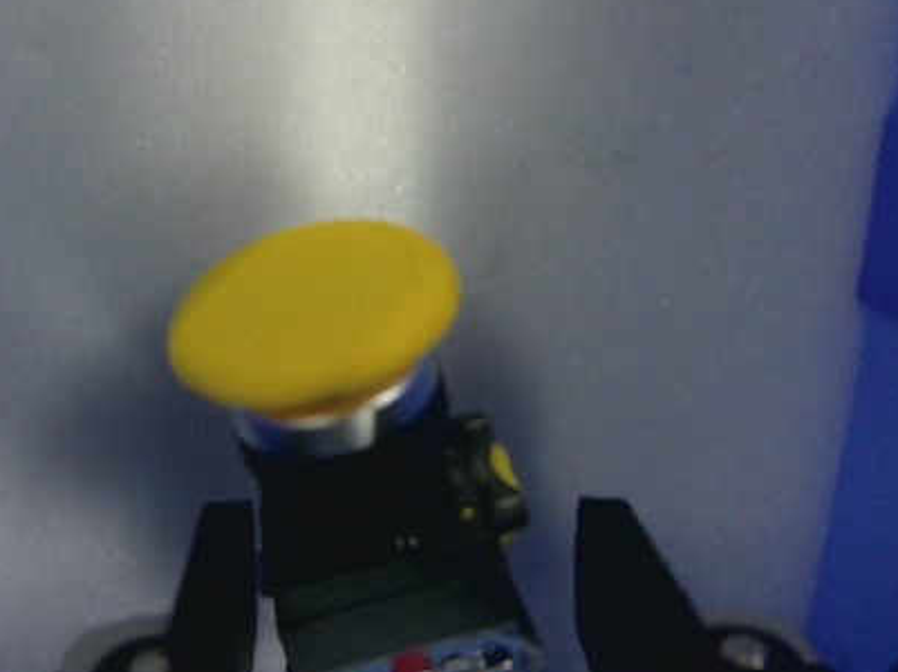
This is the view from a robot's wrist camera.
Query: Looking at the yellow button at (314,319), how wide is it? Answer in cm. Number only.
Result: 4.2
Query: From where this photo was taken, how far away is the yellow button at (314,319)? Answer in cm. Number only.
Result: 14.3
